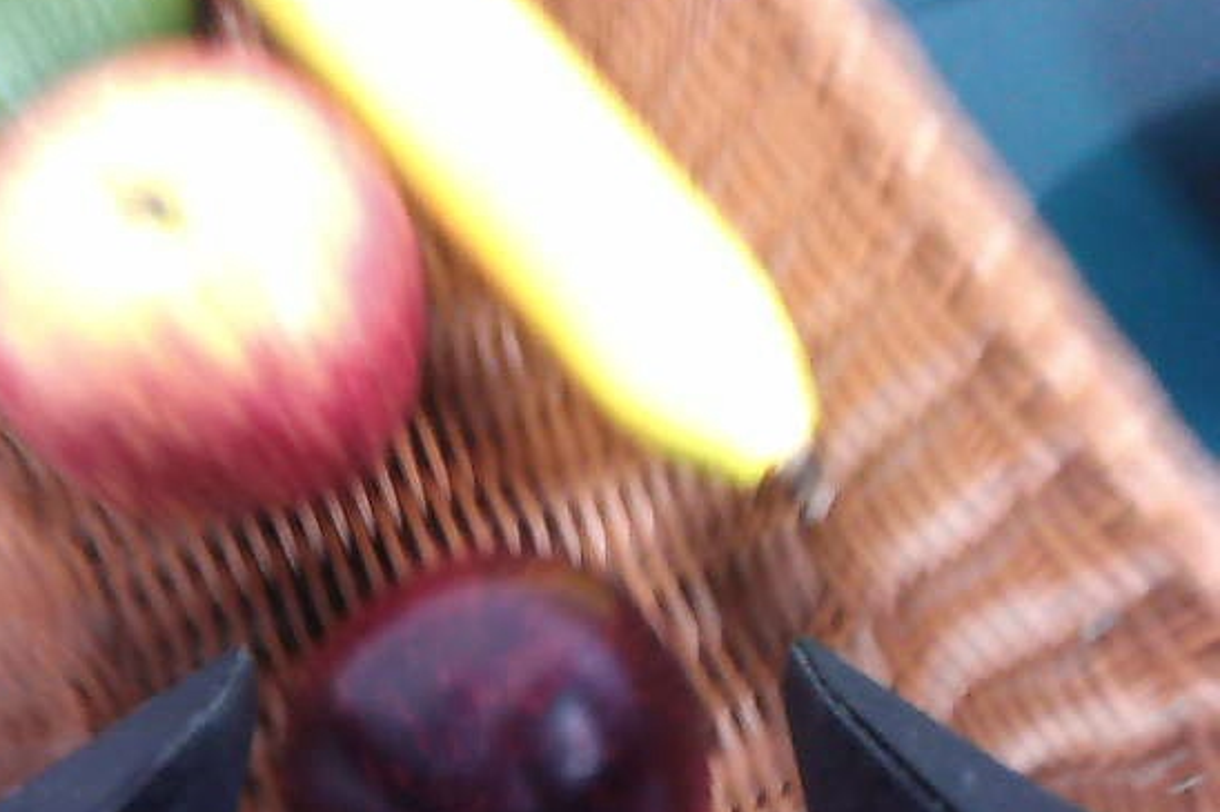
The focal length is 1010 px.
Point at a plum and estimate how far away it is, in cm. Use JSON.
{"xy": [504, 761], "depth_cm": 12.6}
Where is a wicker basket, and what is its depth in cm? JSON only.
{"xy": [951, 561], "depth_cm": 16.8}
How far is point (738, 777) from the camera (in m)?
0.181
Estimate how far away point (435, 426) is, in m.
0.202
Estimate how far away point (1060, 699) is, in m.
0.158
